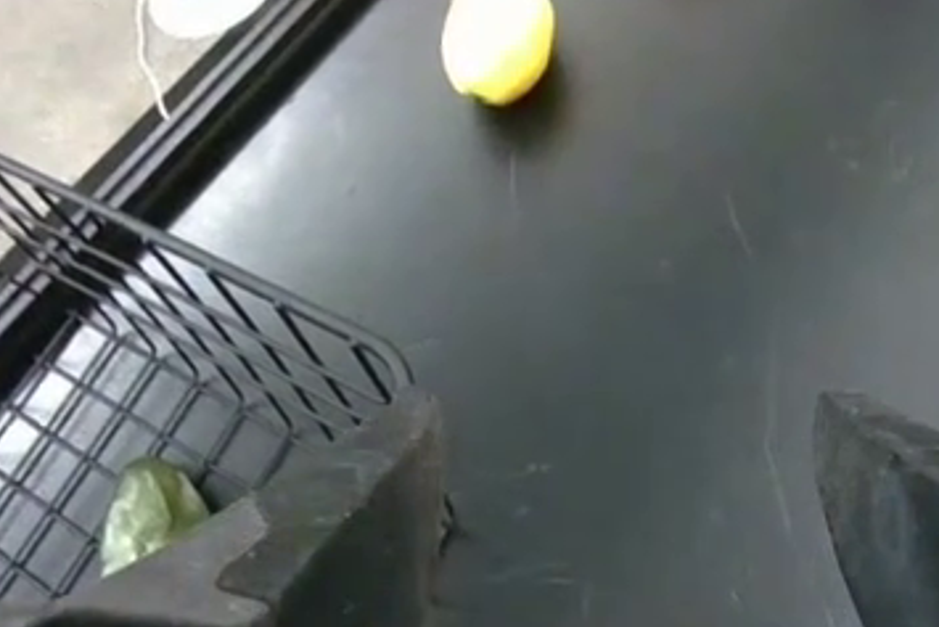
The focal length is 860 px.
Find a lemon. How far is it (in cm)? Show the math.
Location: (498, 30)
Edges: (445, 21), (551, 48)
Size in pixels = √((551 − 445)² + (48 − 21)²) = 109 px
Physical size ≈ 4.9 cm
Distance from the camera = focal length × physical size / size in pixels = 860 × 4.9 / 109 = 38.7 cm
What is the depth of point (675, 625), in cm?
29.3
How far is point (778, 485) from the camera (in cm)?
30.5
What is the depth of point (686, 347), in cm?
33.6
